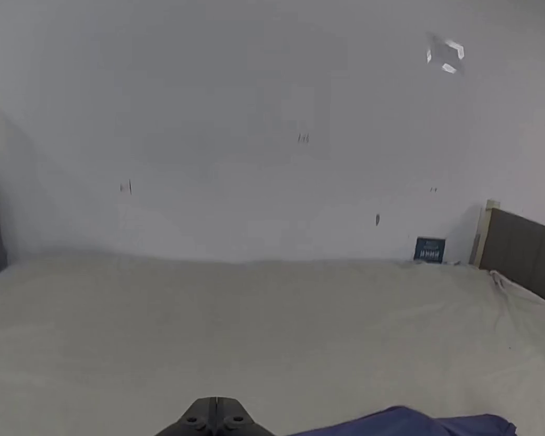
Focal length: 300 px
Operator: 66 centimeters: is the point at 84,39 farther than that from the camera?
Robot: yes
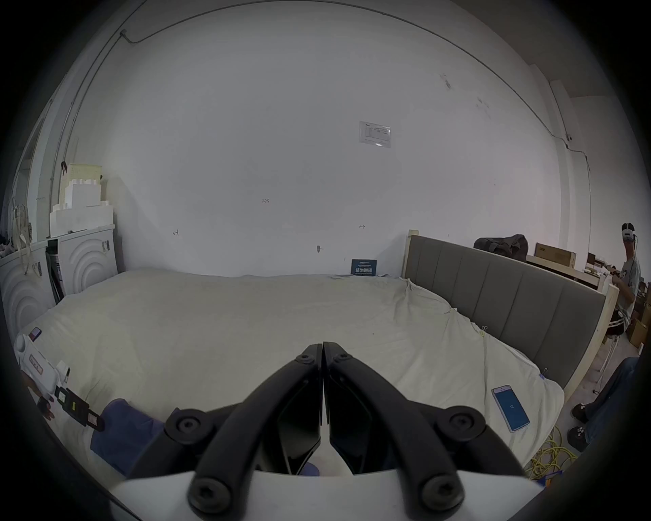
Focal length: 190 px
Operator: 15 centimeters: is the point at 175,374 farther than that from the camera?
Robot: yes
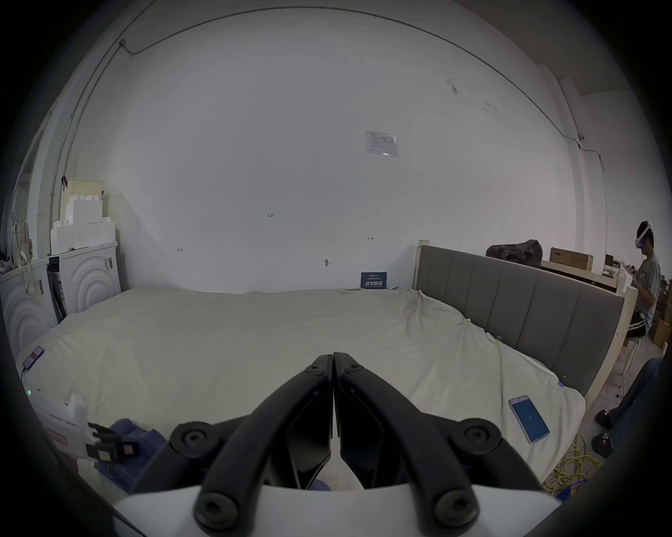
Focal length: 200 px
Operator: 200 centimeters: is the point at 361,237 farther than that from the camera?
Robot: no
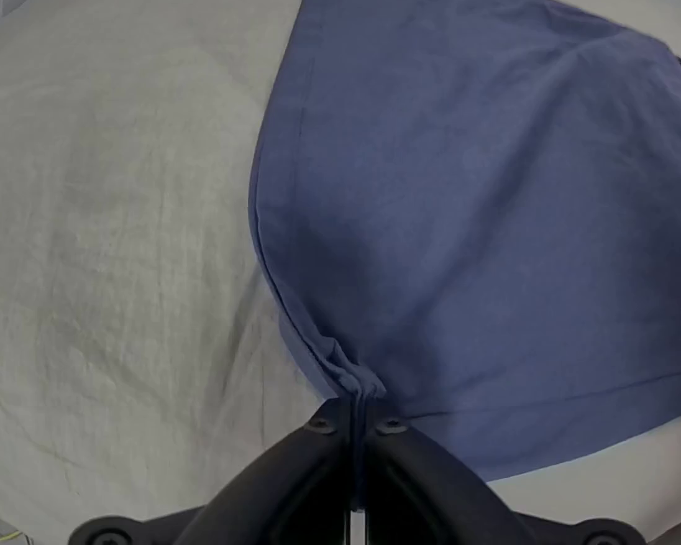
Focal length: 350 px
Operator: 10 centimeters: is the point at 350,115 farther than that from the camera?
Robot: yes
